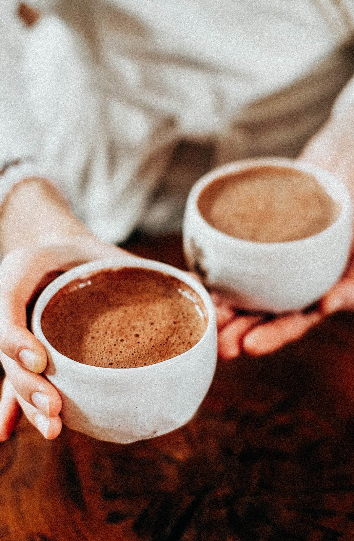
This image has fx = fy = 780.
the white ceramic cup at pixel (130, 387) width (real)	8.8 centimetres
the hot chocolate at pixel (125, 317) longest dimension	8.6 centimetres
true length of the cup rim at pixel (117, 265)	9.5 centimetres
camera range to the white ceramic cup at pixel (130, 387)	36.0 centimetres
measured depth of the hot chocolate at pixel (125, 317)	40.7 centimetres
